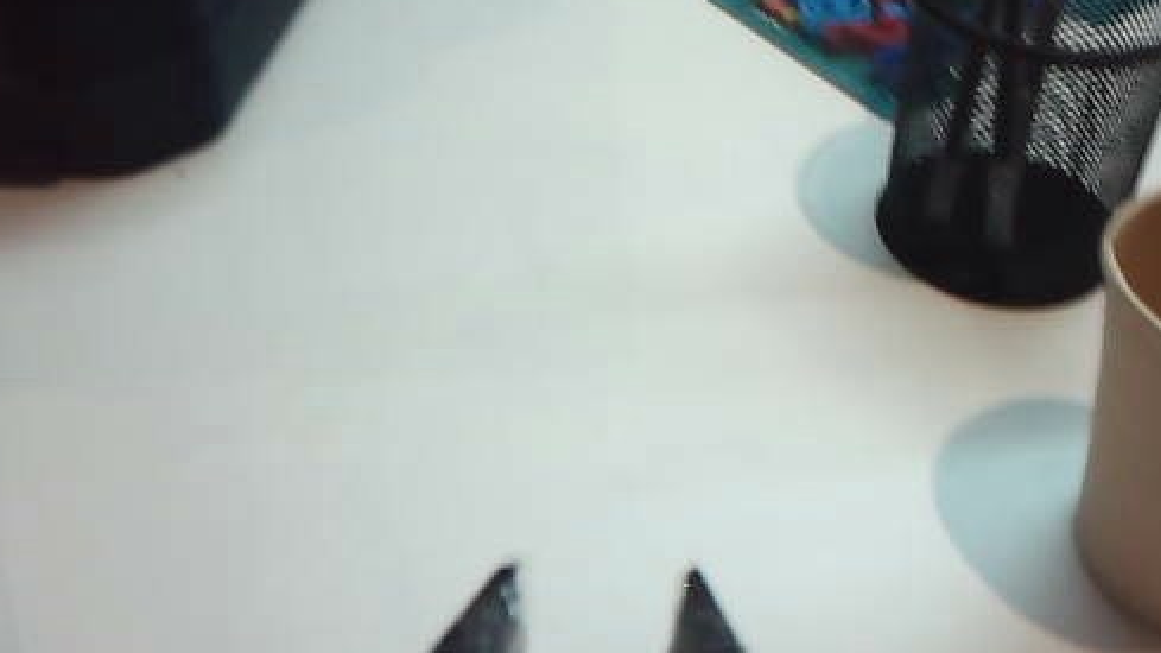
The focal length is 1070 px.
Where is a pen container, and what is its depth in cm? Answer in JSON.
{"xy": [1033, 84], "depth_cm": 29.8}
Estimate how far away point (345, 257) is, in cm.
36.5
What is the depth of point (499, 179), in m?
0.399
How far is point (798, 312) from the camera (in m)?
0.347
